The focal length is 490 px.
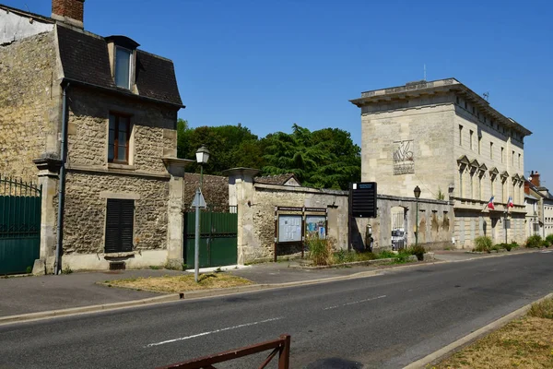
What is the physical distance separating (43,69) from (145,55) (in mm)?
3807

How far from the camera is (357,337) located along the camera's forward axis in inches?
324

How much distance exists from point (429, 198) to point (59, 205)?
30255 millimetres

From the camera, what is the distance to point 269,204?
21438mm

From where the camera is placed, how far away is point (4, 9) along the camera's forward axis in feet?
58.9

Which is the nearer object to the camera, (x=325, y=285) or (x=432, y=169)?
(x=325, y=285)

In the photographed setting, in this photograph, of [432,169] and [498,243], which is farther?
[498,243]

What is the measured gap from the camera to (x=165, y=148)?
62.0 feet

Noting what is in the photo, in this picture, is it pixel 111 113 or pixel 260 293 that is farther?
pixel 111 113

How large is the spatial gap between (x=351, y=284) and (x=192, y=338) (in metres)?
8.84

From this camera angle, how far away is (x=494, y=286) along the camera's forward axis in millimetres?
15141

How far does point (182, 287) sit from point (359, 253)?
541 inches

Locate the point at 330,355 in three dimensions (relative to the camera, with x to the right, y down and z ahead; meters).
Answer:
(0.78, 2.48, 7.05)

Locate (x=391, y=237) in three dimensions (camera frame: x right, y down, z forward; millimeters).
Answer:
(6973, 3221, 29500)

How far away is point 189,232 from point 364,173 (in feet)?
91.5

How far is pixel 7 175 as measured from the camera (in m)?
17.2

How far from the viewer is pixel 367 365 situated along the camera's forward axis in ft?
21.7

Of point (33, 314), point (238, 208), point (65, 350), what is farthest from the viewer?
point (238, 208)

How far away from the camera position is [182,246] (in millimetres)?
18578

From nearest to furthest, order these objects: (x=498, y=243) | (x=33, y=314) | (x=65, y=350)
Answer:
1. (x=65, y=350)
2. (x=33, y=314)
3. (x=498, y=243)

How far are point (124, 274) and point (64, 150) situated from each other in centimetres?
447

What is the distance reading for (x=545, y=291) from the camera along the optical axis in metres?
14.0

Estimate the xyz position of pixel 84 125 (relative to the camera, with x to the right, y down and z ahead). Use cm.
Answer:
(-649, -198, 1641)
